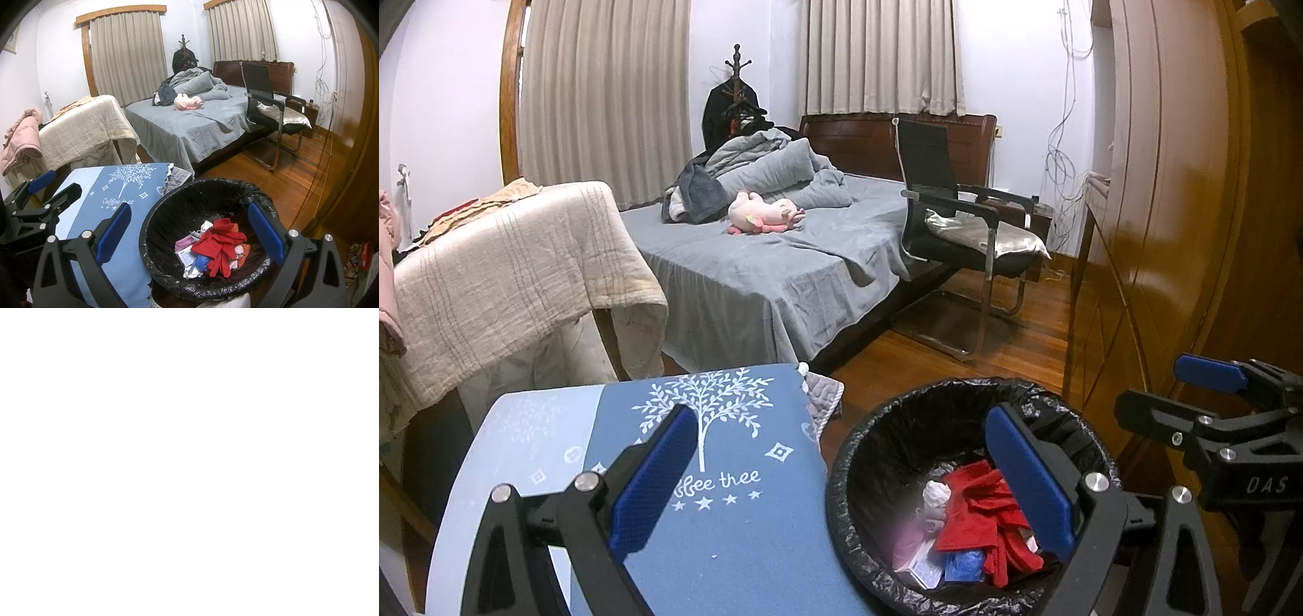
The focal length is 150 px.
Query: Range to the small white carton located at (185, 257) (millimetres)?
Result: 367 millimetres
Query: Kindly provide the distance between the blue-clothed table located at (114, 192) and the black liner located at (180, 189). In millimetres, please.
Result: 256 millimetres
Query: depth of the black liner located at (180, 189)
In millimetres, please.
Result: 435 millimetres
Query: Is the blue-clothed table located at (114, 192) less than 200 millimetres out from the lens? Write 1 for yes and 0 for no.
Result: 0
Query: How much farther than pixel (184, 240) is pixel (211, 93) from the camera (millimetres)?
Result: 1219 millimetres
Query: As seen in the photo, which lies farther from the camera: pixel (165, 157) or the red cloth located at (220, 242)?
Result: pixel (165, 157)
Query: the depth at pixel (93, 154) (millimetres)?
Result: 1875 millimetres
